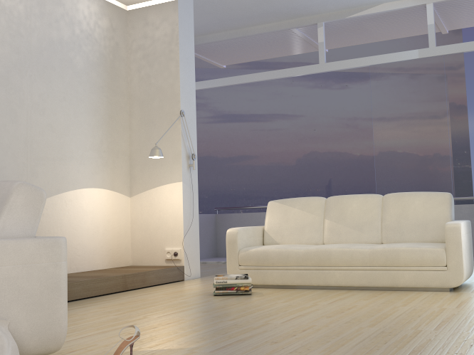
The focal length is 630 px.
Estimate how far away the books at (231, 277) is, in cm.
550.9
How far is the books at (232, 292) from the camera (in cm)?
549.7
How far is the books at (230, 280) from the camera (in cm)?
550.5
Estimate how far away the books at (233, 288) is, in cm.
549.6
